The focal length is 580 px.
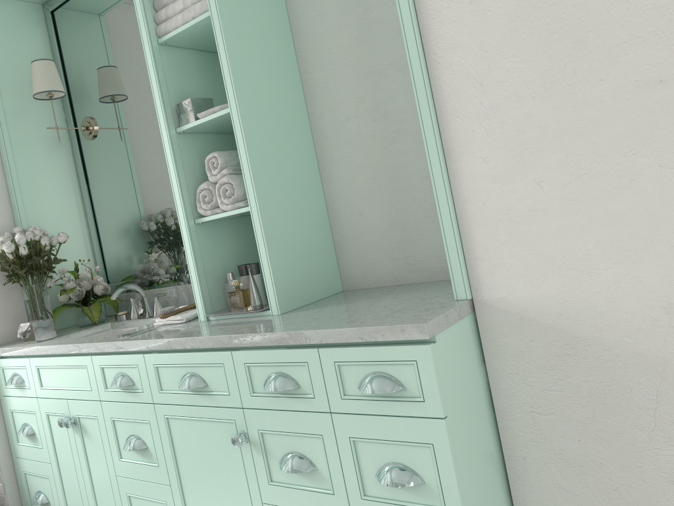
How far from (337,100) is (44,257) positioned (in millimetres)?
1959

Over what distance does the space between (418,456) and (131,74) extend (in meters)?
2.69

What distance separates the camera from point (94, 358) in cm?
265

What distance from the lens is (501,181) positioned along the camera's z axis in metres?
1.75

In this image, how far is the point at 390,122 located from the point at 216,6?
83 cm

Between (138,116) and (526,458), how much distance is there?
8.88 feet

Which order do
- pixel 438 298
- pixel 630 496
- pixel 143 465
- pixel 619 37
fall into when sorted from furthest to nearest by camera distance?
pixel 143 465 → pixel 438 298 → pixel 630 496 → pixel 619 37

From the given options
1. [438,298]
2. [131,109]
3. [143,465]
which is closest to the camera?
[438,298]

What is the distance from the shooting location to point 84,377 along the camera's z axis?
2.73 metres

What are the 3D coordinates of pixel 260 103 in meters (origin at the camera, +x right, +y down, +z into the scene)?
(-0.32, -0.52, 2.42)

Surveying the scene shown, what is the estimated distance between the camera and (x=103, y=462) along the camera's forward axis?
2730 millimetres

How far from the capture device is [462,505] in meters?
1.63

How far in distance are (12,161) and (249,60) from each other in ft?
6.36

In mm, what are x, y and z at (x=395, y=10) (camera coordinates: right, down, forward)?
(236, -874, 2339)

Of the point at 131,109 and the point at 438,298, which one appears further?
the point at 131,109

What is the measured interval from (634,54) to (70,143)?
11.2 ft

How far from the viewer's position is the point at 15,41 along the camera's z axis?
11.9ft

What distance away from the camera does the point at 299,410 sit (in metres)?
1.94

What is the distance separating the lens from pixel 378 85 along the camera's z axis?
7.98ft

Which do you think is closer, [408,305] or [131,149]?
[408,305]

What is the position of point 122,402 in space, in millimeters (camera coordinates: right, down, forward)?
(-940, 764, 2558)

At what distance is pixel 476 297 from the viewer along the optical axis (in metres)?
1.84

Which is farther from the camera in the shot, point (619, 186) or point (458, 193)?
point (458, 193)
